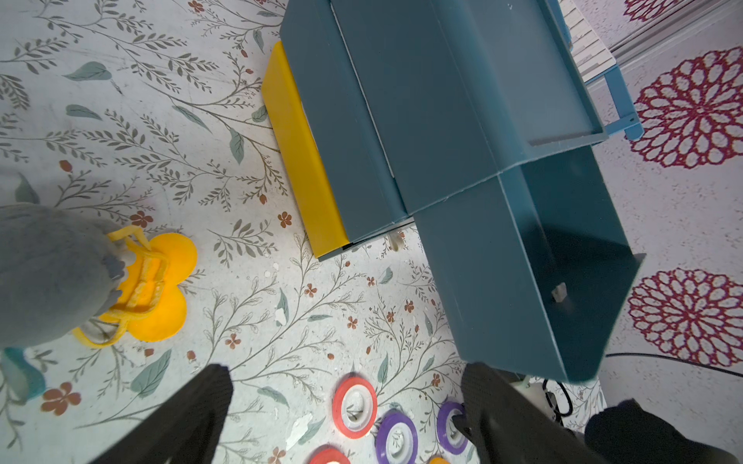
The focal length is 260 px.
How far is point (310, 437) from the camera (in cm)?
24.7
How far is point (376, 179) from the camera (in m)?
0.184
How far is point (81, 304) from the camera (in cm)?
15.2
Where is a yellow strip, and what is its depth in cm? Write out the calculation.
Location: (305, 169)
Edge pixels: (269, 63), (332, 250)
Apparent size = √((332 − 269)² + (250 − 63)²) = 197 px
Actual size ≈ 19.6 cm
Distance = focal length × actual size ÷ apparent size = 260 × 19.6 ÷ 197 = 25.9 cm
